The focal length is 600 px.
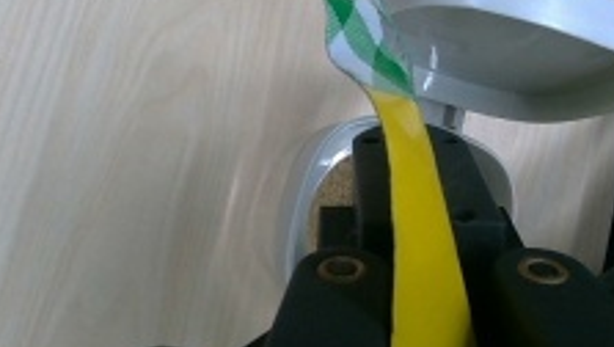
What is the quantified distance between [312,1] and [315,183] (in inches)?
5.20

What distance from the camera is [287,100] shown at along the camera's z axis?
0.293m

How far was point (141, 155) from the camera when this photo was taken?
0.284 m

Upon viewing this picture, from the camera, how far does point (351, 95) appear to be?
0.299 metres

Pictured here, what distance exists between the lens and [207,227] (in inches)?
11.35

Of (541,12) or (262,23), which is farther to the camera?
(262,23)

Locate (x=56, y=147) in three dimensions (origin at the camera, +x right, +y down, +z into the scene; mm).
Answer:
(-112, -12, 279)

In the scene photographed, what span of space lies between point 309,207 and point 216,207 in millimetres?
101

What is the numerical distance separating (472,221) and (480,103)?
0.117 metres

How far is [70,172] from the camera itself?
11.01 inches

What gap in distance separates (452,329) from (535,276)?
12mm

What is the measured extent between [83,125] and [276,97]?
0.089m

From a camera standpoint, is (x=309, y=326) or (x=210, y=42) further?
(x=210, y=42)

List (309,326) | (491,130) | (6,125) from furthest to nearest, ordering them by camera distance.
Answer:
(491,130) > (6,125) > (309,326)

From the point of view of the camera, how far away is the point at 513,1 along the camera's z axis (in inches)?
4.63

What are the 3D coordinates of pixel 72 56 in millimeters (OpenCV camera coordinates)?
(-106, -54, 279)

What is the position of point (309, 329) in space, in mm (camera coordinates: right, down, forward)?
(0, 16, 65)

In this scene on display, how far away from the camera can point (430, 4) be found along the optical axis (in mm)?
121

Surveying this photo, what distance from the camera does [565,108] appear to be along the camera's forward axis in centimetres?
17.7

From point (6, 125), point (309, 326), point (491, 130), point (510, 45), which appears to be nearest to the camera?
point (309, 326)

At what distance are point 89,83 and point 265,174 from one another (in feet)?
0.298

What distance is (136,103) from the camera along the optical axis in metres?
0.283

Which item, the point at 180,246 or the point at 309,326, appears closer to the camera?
the point at 309,326
